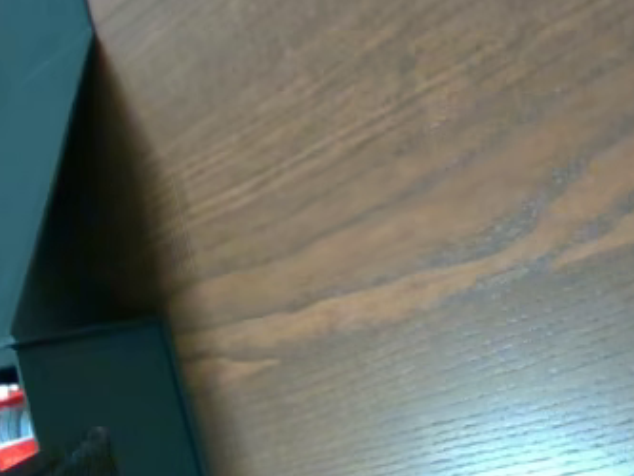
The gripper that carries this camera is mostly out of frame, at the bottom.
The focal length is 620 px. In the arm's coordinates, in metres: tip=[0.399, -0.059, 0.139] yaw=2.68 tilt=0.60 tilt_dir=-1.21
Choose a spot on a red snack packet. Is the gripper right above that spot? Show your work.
Red snack packet: at (2, 414)
Spot straight below the gripper: (593, 331)
Error right in the picture ≈ -0.296 m
Error up in the picture ≈ -0.062 m
Picture right, in the arm's axes = (cos(yaw), sin(yaw)) = (cos(2.68), sin(2.68)) = (-0.895, 0.445)
Picture up, in the arm's axes = (-sin(yaw), cos(yaw)) = (-0.445, -0.895)
Move = error right * picture right + error up * picture up = -0.296 * (-0.895, 0.445) + (-0.062) * (-0.445, -0.895) = (0.293, -0.076) m
Goal = tip + move = (0.399, -0.059) + (0.293, -0.076) = (0.692, -0.135) m
Length of the move = sqrt(0.293^2 + (-0.076)^2) = 0.303 m
Lined up (within 0.02 m)? 0.303 >= 0.02, so no
